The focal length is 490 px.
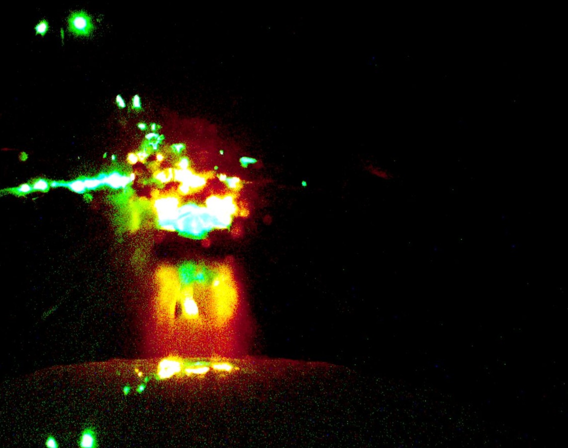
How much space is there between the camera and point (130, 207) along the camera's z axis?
5524 centimetres

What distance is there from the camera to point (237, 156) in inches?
2138

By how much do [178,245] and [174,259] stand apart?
4.95ft

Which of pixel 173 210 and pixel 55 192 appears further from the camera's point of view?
pixel 55 192

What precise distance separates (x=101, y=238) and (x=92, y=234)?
0.84 meters

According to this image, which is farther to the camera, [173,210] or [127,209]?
[127,209]

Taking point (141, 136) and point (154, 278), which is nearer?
point (154, 278)

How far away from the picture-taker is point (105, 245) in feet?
32.5

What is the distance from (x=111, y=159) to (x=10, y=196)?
39155 millimetres

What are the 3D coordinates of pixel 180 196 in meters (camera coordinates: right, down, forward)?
(-2.08, -0.52, 9.72)

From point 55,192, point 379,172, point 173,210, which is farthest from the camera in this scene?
point 379,172

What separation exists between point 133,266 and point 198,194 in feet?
8.49

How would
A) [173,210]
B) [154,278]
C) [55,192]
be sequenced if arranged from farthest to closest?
[55,192] → [173,210] → [154,278]

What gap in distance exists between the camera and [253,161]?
5479 cm

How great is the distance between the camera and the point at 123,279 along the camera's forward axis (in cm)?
693

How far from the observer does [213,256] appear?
373 inches

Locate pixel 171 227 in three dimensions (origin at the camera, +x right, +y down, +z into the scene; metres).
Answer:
(-2.22, 0.09, 9.61)

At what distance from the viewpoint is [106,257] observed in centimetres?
870

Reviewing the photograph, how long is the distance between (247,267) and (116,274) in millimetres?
2081

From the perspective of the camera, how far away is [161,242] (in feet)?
32.1

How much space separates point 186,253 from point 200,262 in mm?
1100

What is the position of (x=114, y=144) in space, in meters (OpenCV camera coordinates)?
(-19.62, -9.10, 54.18)

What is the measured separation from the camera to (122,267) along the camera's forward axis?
7.63 meters
